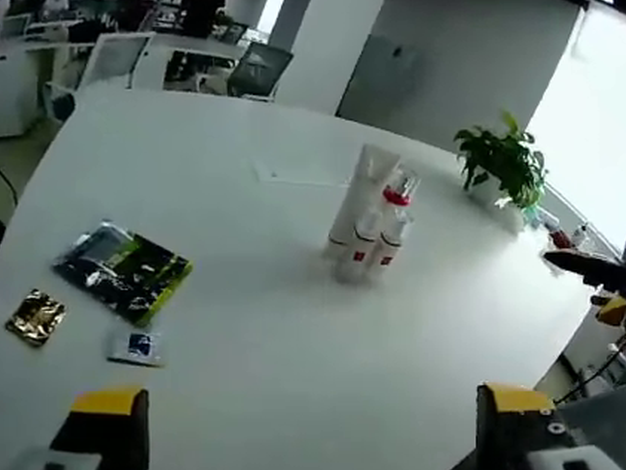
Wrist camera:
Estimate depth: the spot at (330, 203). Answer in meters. The camera is 0.637 meters from the spot at (330, 203).
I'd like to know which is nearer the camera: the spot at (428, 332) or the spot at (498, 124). the spot at (428, 332)
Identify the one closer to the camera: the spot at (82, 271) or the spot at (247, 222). That's the spot at (82, 271).
